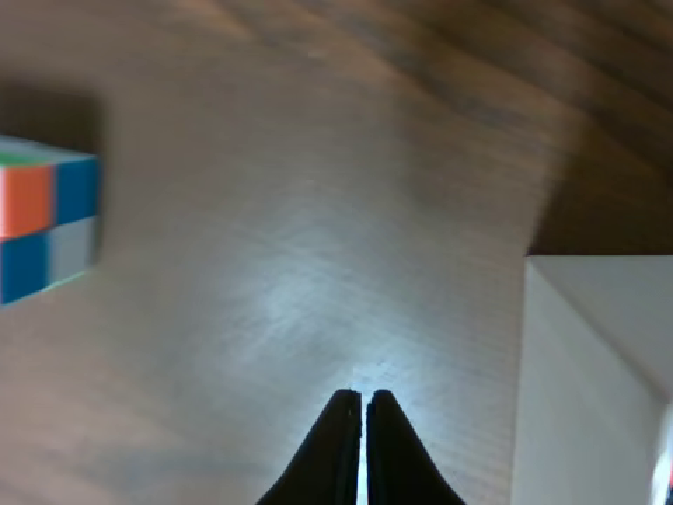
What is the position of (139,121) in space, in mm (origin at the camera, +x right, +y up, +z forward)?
(-78, 52, 183)

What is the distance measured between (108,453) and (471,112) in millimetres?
231

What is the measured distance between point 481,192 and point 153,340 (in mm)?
156

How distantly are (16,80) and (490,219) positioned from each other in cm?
19.5

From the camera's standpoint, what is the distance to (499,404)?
7.64 inches

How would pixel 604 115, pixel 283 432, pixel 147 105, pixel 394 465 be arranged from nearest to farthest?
pixel 394 465, pixel 604 115, pixel 147 105, pixel 283 432

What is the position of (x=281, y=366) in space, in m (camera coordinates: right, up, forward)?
(-0.024, -0.051, 0.203)

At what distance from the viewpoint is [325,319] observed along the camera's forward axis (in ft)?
0.638

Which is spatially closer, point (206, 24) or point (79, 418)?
point (206, 24)

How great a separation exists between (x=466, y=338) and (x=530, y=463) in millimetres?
54

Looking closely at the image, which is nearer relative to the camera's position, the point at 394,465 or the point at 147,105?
the point at 394,465

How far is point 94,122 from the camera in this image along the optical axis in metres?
0.185

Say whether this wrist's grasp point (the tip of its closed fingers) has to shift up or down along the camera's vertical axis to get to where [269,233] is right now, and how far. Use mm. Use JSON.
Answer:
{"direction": "up", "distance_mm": 42}

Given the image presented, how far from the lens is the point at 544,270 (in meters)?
0.166

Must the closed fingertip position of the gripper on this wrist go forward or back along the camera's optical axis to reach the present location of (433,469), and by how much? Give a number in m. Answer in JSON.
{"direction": "back", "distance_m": 0.033}

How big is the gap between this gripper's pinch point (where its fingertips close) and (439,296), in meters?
0.099

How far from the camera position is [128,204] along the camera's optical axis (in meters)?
0.193

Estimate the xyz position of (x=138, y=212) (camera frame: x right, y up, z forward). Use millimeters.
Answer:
(-83, 17, 193)

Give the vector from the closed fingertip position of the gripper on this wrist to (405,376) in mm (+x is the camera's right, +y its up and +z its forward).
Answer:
(27, -20, 101)

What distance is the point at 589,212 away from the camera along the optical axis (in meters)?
0.168

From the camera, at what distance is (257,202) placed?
185mm

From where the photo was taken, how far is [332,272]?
0.189m

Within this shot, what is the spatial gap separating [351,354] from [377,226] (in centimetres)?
5.8

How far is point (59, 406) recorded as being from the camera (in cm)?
22.5

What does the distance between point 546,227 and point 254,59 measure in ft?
0.419

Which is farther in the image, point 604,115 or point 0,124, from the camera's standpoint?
point 0,124

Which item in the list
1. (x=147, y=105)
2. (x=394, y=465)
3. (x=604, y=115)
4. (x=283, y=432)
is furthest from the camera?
(x=283, y=432)
